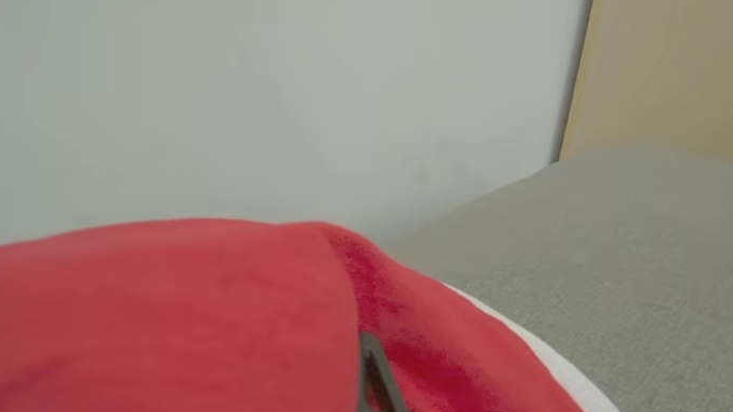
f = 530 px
When the spot at pixel column 161, row 159 and the spot at pixel column 711, row 70 are compared by camera distance, the farther is the spot at pixel column 711, row 70.
The spot at pixel column 364, row 27 and the spot at pixel column 711, row 70 sit about 596 mm from each other.
The spot at pixel column 364, row 27 and the spot at pixel column 630, row 49 differ in depth, and the closer of them is the spot at pixel column 364, row 27.
From the lens, the spot at pixel column 309, row 142 is about 634 mm away.
Relative to the camera, the spot at pixel column 198, row 51 sits at a depth of 511 mm.
The range from the camera to the spot at pixel column 284, row 21 is 571 mm.
